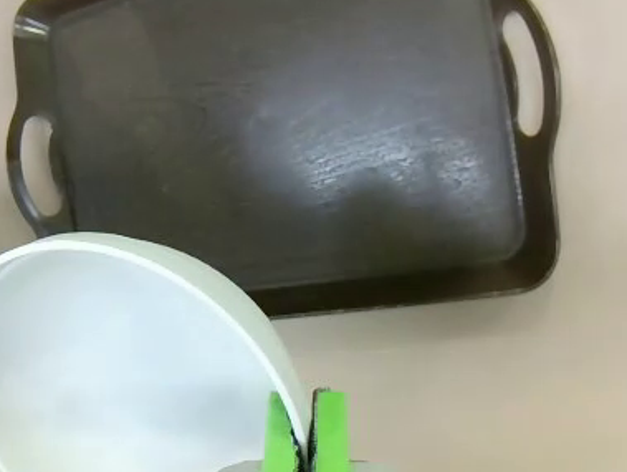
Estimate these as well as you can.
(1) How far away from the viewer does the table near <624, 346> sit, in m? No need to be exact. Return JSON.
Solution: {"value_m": 0.40}
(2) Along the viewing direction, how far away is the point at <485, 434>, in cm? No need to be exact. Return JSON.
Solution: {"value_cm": 43}
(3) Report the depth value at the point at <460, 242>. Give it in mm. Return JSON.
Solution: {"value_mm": 411}
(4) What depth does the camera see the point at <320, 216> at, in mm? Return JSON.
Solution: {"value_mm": 429}
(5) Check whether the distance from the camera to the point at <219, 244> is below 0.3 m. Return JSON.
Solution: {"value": false}
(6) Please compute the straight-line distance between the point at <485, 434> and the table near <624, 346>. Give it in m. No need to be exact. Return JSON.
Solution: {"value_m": 0.12}
